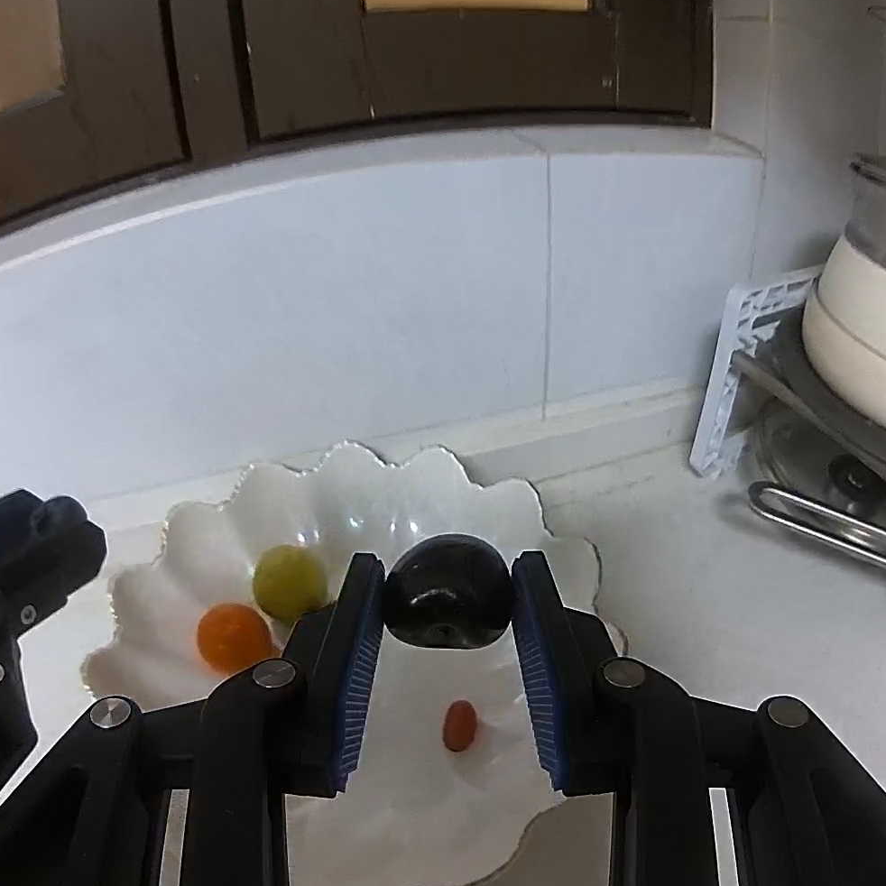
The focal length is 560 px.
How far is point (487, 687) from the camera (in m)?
0.29
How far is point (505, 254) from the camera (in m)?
0.34
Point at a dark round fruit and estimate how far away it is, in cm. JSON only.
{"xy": [447, 595], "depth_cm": 11.3}
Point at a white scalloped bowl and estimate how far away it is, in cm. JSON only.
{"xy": [437, 818], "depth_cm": 22.1}
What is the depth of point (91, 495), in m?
0.35
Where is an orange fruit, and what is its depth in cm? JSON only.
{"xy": [231, 635], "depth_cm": 28.8}
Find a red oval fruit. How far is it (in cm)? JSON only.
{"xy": [462, 721], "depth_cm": 26.2}
